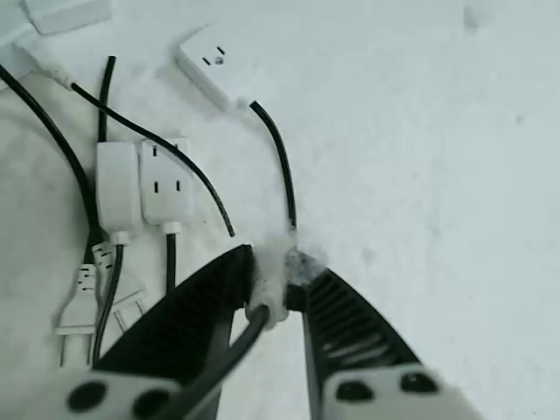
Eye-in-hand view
- Tell me the distance from the viewpoint to the small white plug at pixel (269, 283). Measure in meters. Roughly is fine. Answer in JSON.
- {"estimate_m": 0.12}
- The plain white block at pixel (118, 184): how wide in meters? Roughly is fine. Answer in JSON.
- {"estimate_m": 0.02}
- Distance of the plain white block at pixel (118, 184) from the lens in meters? Roughly is fine. Answer in JSON.
- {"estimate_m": 0.22}
- How distant is the square white outlet at pixel (211, 59) from the thin black lead at pixel (284, 168) in meters? Roughly is fine. Answer in JSON.
- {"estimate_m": 0.08}
- How far away does the thin black lead at pixel (284, 168) sit from the point where this was shot in meters? Roughly is fine. Answer in JSON.
- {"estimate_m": 0.26}
- What's the distance from my viewpoint to the matte white table at pixel (437, 131) in meters? Roughly is fine. Answer in JSON.
- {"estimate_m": 0.28}
- The plain white block at pixel (118, 184): how long in meters? Roughly is fine. Answer in JSON.
- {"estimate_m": 0.05}
- Give me the range from the camera to the oblong outlet at pixel (167, 179). Measure in meters. Roughly is fine. Answer in JSON.
- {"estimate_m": 0.23}
